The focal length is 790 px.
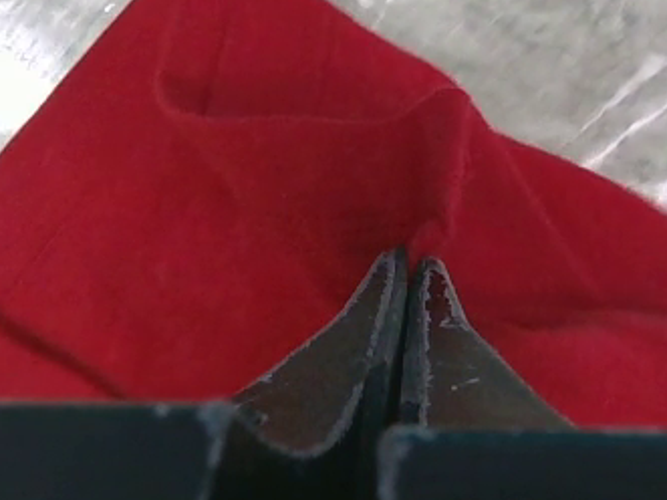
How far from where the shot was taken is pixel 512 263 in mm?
234

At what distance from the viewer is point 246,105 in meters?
0.22

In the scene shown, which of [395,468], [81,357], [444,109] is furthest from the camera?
[81,357]

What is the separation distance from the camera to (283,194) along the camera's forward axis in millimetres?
198

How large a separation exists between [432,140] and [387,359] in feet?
0.33

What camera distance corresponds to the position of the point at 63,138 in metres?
0.22

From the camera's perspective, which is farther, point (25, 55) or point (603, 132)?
point (603, 132)

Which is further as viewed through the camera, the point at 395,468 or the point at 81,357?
the point at 81,357

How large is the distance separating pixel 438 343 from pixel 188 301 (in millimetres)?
142

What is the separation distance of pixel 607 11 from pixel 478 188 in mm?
67

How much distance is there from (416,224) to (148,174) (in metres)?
0.08

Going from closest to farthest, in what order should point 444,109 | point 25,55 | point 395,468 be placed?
point 395,468
point 444,109
point 25,55

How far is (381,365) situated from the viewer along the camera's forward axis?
9.4 centimetres

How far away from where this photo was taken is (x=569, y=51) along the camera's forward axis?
0.747 feet

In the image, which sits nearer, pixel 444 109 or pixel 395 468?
pixel 395 468

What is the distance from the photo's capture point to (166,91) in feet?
0.70

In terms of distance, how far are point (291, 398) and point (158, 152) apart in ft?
0.49

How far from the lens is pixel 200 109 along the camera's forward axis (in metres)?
0.22

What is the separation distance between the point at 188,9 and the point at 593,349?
0.507ft

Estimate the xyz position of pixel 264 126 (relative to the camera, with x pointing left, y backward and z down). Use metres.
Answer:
(0.016, -0.195, -0.030)

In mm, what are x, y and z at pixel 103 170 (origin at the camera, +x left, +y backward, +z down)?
(61, -222, -22)

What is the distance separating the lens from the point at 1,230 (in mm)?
225

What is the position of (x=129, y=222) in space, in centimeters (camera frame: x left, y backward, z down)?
(5.5, -22.6, -0.8)
